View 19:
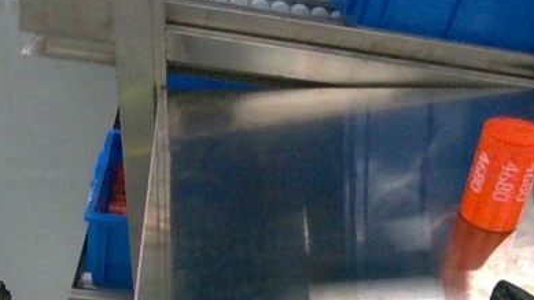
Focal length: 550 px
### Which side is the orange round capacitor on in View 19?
right

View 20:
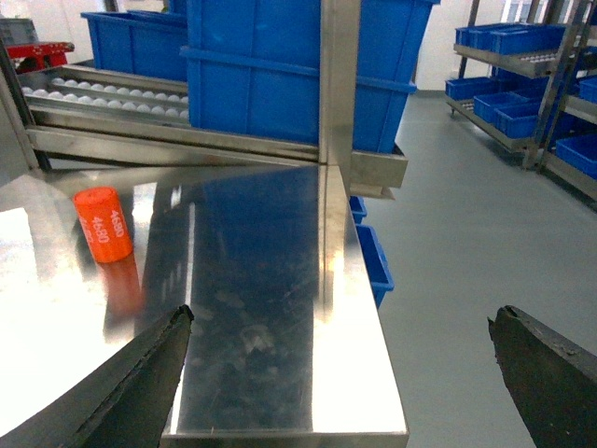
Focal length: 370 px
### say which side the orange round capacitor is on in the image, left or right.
left

